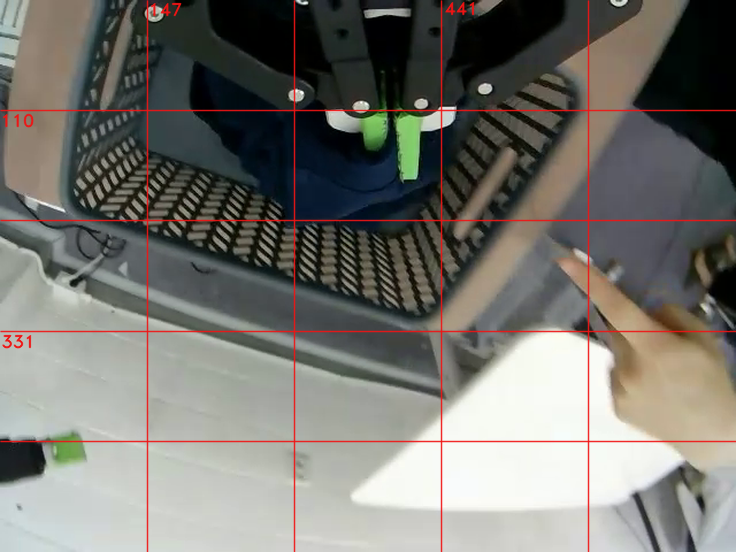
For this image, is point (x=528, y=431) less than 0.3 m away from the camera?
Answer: No
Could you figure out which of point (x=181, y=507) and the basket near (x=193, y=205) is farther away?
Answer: point (x=181, y=507)
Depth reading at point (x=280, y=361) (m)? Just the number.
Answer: 1.665
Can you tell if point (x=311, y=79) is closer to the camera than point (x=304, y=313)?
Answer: Yes
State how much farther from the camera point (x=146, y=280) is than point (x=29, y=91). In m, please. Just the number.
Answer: 1.190
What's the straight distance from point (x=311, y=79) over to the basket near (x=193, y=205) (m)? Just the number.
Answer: 0.243
